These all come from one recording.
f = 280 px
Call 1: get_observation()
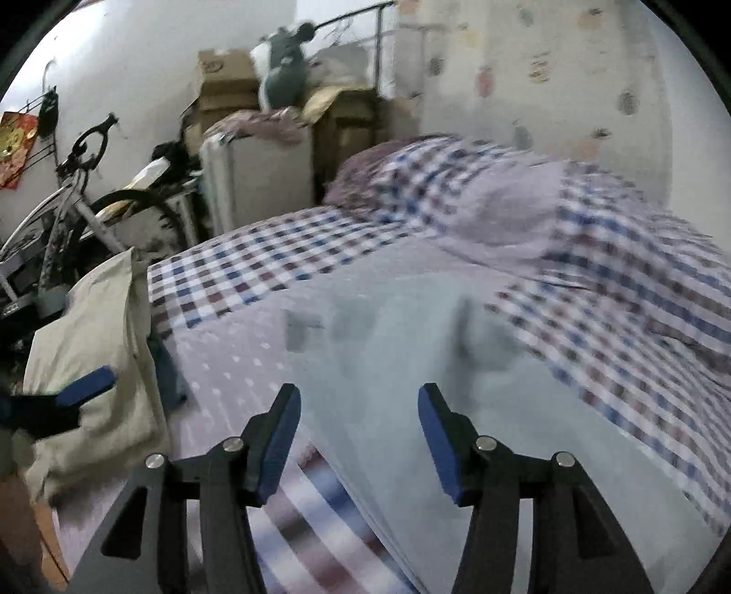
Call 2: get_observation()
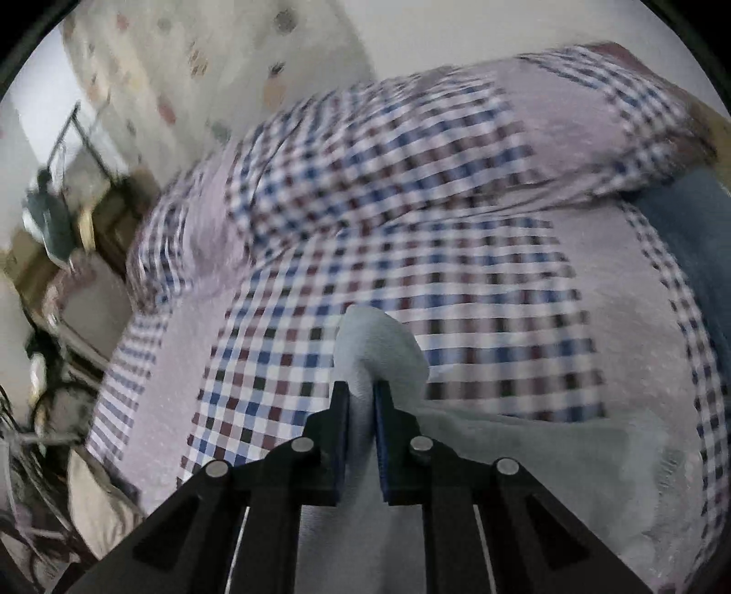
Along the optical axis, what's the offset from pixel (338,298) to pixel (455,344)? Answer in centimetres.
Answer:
-13.2 cm
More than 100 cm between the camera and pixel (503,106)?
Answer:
no
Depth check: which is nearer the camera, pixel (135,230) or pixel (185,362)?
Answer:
pixel (185,362)
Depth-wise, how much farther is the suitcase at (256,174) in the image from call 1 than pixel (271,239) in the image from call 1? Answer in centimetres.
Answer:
32.7 cm
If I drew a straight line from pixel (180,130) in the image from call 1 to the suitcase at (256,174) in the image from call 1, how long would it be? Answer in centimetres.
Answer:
86.0 cm
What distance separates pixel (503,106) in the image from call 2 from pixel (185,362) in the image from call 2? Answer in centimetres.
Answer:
94.9 cm
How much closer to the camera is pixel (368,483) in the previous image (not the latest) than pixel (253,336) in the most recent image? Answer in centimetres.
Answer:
37.1 cm
